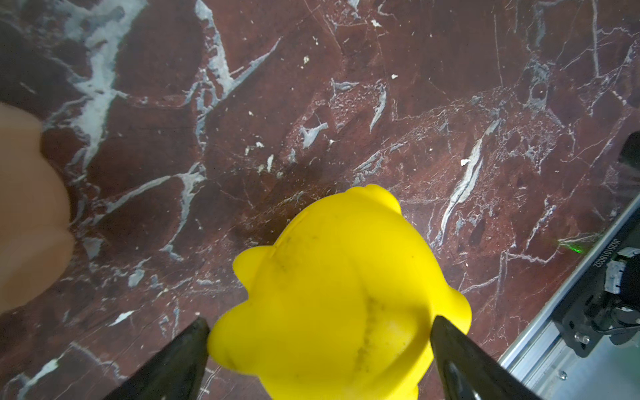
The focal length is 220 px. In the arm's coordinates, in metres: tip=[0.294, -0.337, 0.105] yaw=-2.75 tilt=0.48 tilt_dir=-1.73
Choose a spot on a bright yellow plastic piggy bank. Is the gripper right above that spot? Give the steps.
Bright yellow plastic piggy bank: pixel (350, 290)
Where the gripper would land: (319, 326)
Gap right in the image: about 0.011 m
Gap up in the image: about 0.016 m
Image right, in the arm's axes = (cos(yaw), sin(yaw)) = (cos(-2.75), sin(-2.75)) = (-0.924, -0.382)
Image up, in the arm's axes = (-sin(yaw), cos(yaw)) = (0.382, -0.924)
Move = gap right * image right + gap up * image up = 0.011 * (-0.924, -0.382) + 0.016 * (0.382, -0.924) = (-0.004, -0.019) m
New position = tip + move = (0.294, -0.337) + (-0.004, -0.019) = (0.290, -0.356) m
Length of the move = sqrt((-0.004)^2 + (-0.019)^2) = 0.019 m
Lined up (within 0.02 m)? 0.019 < 0.02, so yes
